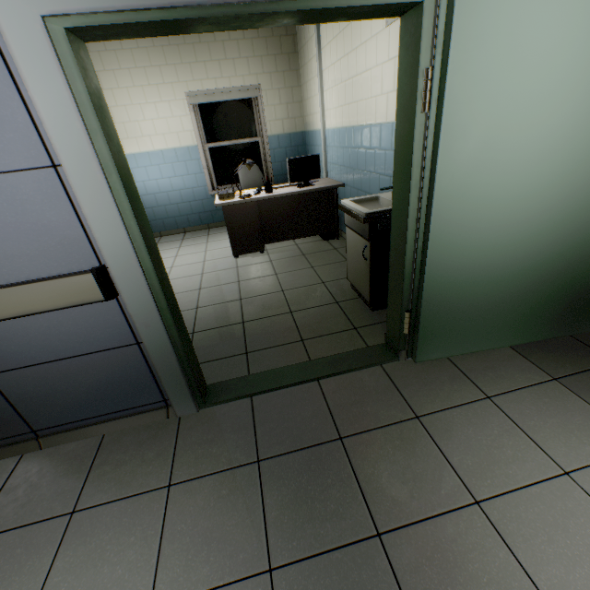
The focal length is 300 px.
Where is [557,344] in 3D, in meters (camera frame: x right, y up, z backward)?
(2.00, -0.38, -2.24)

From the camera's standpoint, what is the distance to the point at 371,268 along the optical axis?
8.72 ft

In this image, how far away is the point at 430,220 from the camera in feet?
5.53

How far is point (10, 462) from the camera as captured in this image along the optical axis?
6.18 ft

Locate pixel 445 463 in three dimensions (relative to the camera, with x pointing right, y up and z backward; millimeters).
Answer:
(806, -900, -1578)

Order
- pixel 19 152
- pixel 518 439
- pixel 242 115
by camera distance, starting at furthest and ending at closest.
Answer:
1. pixel 242 115
2. pixel 518 439
3. pixel 19 152

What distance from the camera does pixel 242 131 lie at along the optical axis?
19.2 ft

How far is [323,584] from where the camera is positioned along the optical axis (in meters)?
1.21

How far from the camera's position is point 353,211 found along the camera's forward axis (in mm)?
2615

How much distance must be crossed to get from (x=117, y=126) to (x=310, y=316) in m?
5.17

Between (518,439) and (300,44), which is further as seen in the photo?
(300,44)

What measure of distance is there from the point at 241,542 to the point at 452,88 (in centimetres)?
234

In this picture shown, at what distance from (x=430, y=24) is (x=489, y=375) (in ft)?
6.78

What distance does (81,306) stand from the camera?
1.59 meters

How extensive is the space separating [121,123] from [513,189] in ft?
20.1

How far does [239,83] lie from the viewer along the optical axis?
5352 mm

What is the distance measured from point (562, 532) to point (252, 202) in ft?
13.8

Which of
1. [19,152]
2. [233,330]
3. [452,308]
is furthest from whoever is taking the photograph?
[233,330]

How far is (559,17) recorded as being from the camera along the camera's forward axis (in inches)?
51.3

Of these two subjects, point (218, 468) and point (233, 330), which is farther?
point (233, 330)

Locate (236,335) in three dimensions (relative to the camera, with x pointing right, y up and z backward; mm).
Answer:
(-560, -384, -2822)

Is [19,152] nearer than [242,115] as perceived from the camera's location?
Yes

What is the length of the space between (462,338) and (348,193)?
285 centimetres
